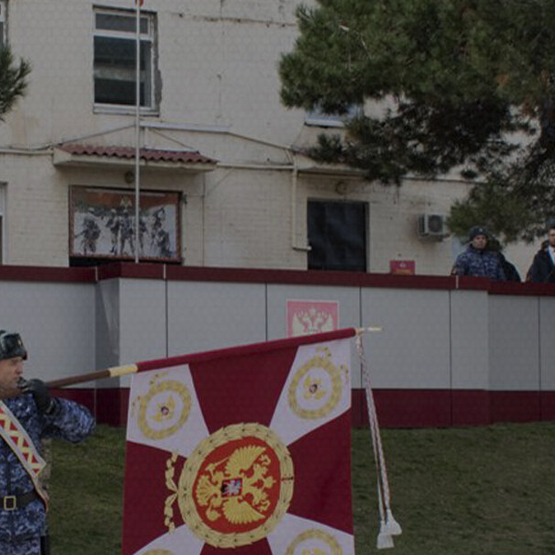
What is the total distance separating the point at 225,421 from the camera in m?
9.20

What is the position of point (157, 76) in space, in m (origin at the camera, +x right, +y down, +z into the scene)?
(-2.05, -3.44, 30.74)

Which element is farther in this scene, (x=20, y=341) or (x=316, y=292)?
(x=316, y=292)

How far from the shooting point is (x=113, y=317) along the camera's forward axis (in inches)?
754

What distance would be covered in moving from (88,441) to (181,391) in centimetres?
953

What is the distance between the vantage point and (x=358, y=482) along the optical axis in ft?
59.6

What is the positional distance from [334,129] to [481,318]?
454 inches

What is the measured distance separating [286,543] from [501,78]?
1320 cm

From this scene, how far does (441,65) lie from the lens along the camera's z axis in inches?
928

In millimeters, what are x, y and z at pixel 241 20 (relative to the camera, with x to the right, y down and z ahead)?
(-625, -4494, 31281)

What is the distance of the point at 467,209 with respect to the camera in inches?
873

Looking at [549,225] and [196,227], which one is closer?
[549,225]

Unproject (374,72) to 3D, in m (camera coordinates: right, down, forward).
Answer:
(1.32, -2.79, 24.24)

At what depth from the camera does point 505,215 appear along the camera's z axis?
22.1m

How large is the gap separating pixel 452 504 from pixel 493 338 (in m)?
4.02

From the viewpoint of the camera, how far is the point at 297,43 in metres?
25.6

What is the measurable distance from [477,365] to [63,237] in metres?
10.5

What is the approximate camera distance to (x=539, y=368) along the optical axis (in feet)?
71.6

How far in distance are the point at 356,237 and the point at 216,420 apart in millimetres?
23616

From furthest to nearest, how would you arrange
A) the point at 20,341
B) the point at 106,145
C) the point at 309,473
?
the point at 106,145
the point at 309,473
the point at 20,341

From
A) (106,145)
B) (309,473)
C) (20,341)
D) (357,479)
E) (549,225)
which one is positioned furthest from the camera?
(106,145)

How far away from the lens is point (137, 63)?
28260 millimetres

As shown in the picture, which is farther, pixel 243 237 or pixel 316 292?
pixel 243 237
